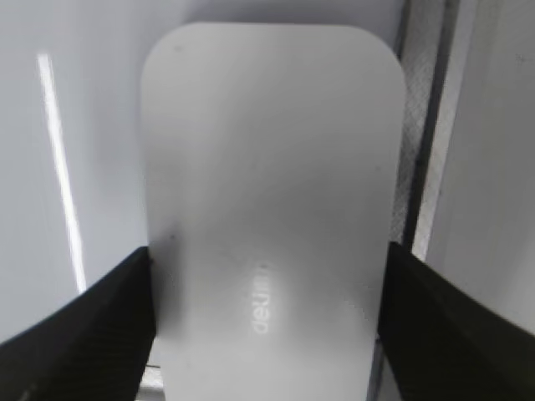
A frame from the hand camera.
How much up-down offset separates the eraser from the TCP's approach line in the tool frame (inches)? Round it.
Up by 1 inch.
